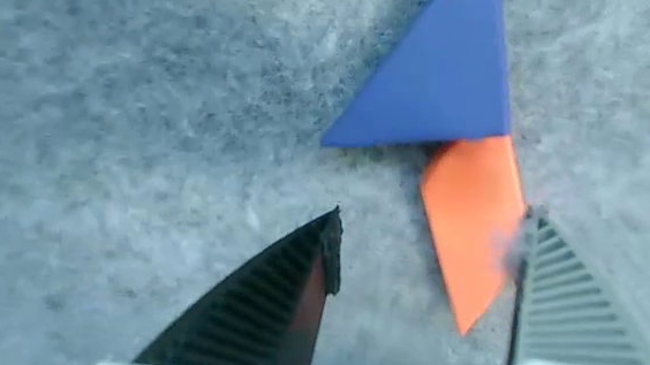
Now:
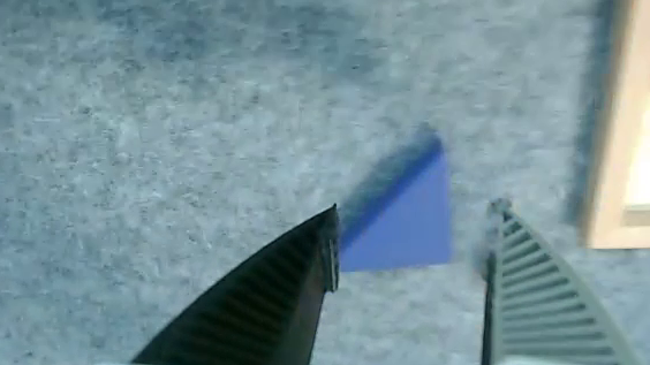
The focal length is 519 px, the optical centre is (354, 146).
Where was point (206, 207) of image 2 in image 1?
[187, 75]
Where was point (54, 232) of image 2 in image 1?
out of view
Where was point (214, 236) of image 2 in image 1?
[198, 119]
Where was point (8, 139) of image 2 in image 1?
out of view
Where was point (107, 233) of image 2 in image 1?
[62, 122]
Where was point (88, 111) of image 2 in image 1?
out of view
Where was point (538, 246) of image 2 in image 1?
on the gripper
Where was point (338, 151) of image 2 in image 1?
out of view
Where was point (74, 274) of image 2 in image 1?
[22, 190]
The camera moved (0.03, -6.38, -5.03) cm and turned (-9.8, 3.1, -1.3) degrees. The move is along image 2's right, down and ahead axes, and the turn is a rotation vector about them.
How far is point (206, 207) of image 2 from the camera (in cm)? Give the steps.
In image 1: (187, 75)
Lens distortion: small
Without the rotation = (187, 75) rotated by (9.8, -3.1, 1.3) degrees = (151, -25)
Parallax in y = -25 - 207 = -232 px
Pixels from centre = -25 - 146 = -171 px
Depth = (focal length * move down - pixels from centre * move ahead) / parallax = (519 * (-6.38) - (-171) * (-5.03)) / (-232) = (-3311.22 - 860.13) / (-232) = -4171.35 / (-232) = 18.0 cm
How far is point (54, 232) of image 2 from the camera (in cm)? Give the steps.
In image 1: out of view, so can't triangulate
Depth by eye ≈ 18.8 cm
